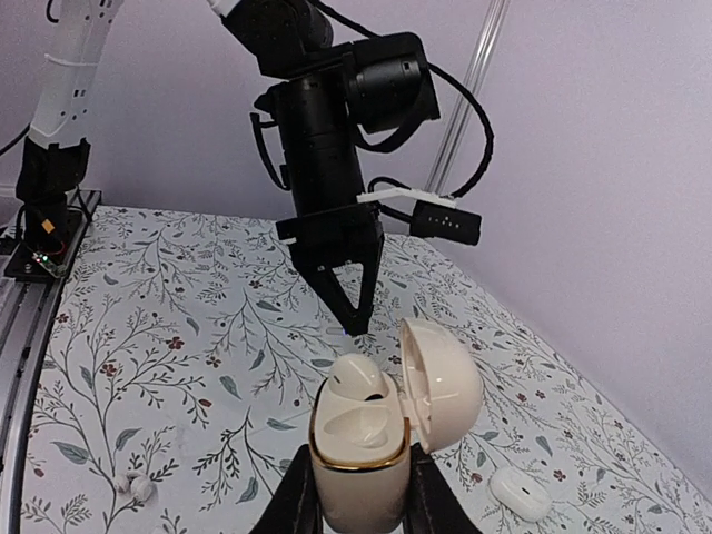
**Let me know the depth of the charging case.
[A] 5 centimetres
[B] 7 centimetres**
[B]

**dist the white oval earbud near (354, 377) to the charging case near (359, 438)?
[A] 2 centimetres
[B] 5 centimetres**
[A]

**i need the depth for the white oval earbud near (354, 377)
[A] 13 centimetres
[B] 6 centimetres
[C] 5 centimetres
[D] 9 centimetres**
[D]

